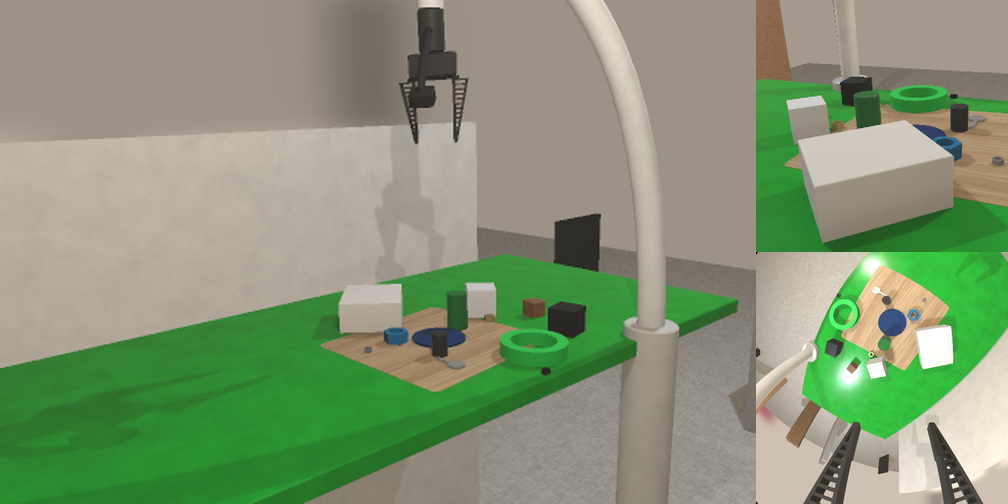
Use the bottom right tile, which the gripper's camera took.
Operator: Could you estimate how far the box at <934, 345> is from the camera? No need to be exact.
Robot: ~332 mm.
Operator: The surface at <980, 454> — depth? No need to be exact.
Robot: ~263 mm.
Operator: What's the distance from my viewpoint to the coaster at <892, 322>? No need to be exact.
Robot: ~361 mm.
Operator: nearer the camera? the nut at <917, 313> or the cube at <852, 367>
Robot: The nut.
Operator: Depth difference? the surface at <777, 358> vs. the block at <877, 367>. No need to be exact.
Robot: ~1185 mm.
